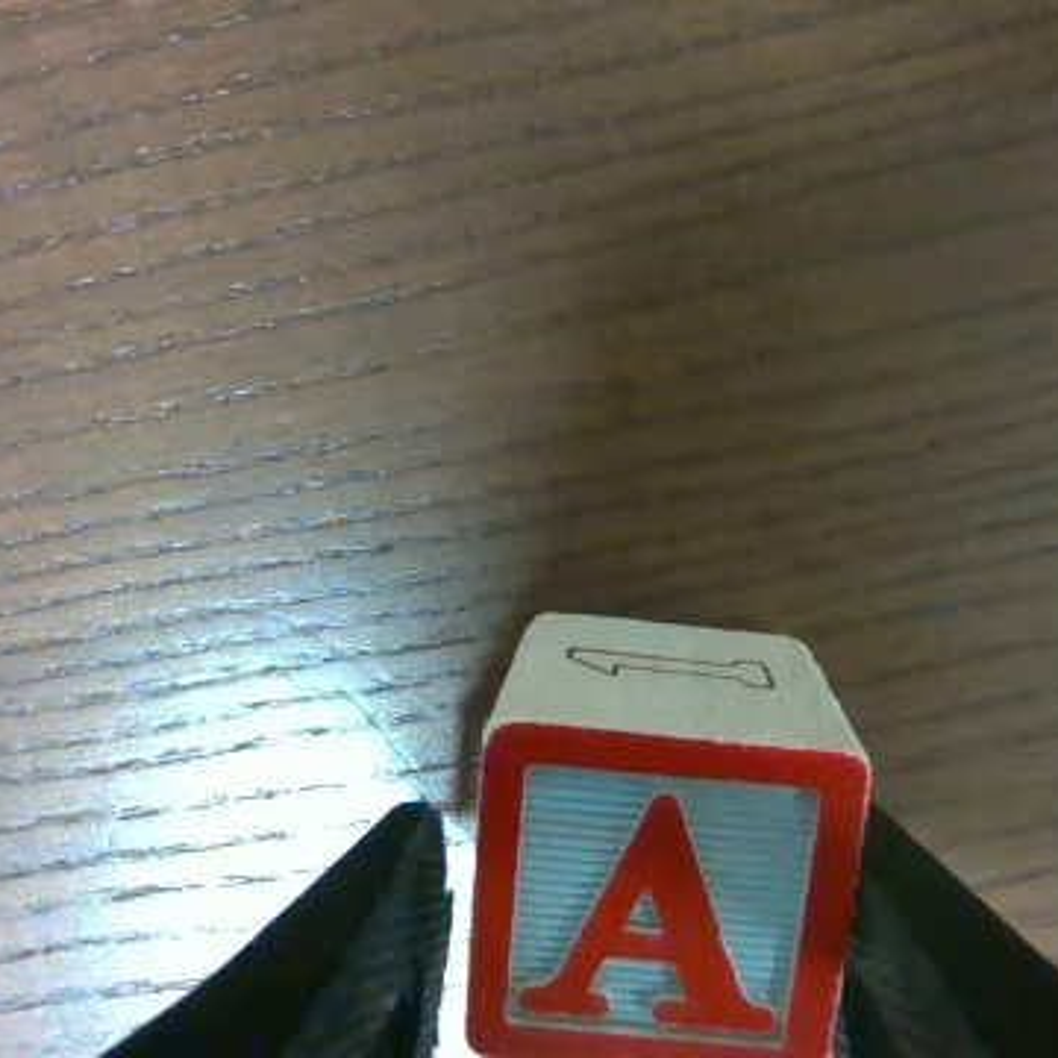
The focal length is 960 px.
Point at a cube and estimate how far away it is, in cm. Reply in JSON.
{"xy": [677, 768], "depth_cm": 7.3}
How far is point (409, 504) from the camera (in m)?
0.10
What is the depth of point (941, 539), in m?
0.10
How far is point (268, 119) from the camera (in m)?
0.09
